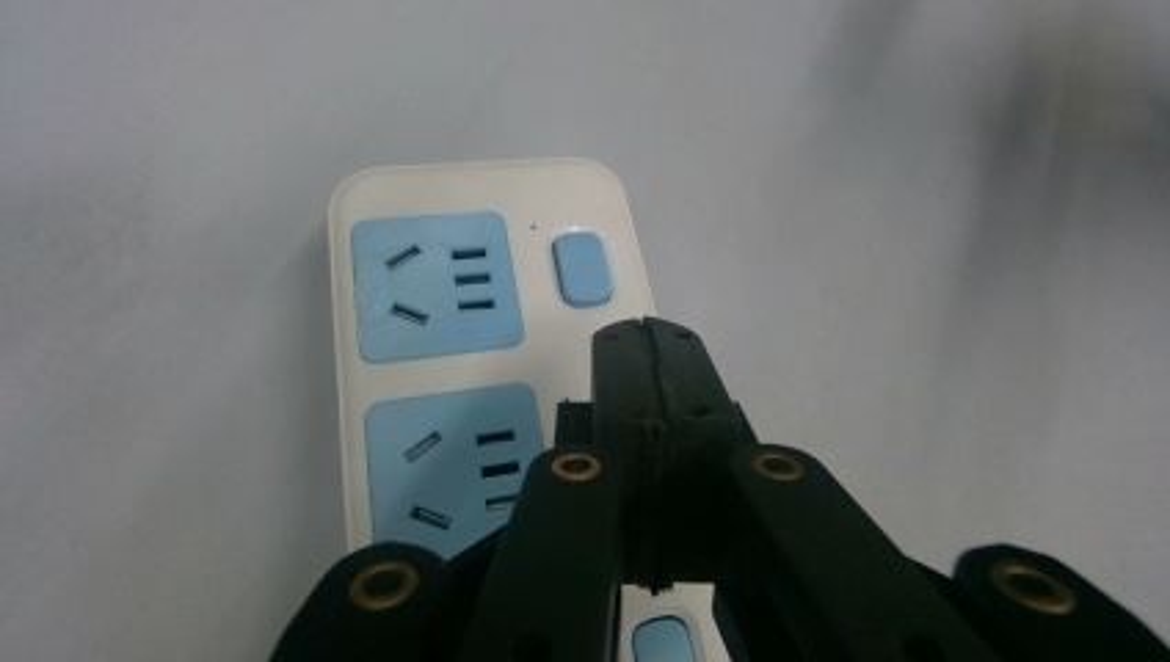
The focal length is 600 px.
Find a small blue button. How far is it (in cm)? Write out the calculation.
Location: (578, 252)
Edges: (557, 274), (606, 264)
Apparent size = sqrt((606 - 557)^2 + (274 - 264)^2) = 50 px
Actual size ≈ 1.2 cm
Depth = focal length * actual size / apparent size = 600 * 1.2 / 50 = 14.4 cm
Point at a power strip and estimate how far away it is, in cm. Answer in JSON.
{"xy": [484, 255], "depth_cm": 13.7}
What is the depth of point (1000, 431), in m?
0.179
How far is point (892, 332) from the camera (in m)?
0.185
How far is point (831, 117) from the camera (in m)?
0.213
